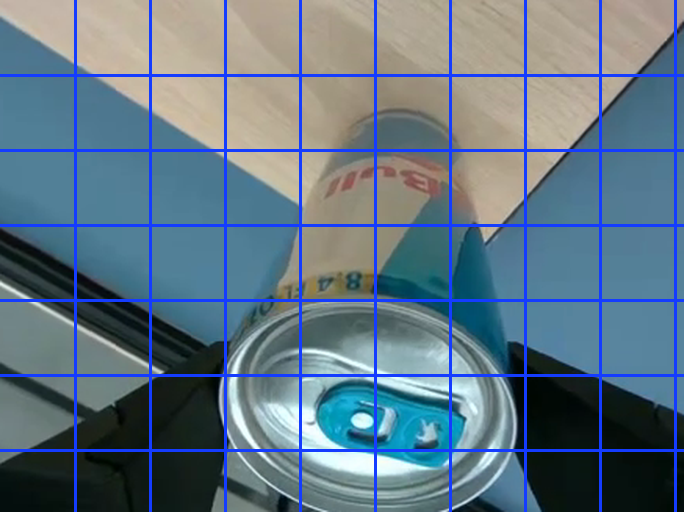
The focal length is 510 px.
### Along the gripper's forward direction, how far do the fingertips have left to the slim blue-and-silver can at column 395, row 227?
7 mm.

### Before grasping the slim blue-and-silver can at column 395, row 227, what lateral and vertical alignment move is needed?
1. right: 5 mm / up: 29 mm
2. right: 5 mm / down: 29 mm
1. right: 5 mm / up: 29 mm

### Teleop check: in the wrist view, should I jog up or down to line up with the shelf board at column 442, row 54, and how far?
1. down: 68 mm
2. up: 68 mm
2. up: 68 mm

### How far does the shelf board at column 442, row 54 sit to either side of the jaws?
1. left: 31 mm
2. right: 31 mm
2. right: 31 mm

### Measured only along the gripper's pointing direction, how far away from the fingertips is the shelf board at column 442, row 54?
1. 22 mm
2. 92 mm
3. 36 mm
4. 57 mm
2. 92 mm

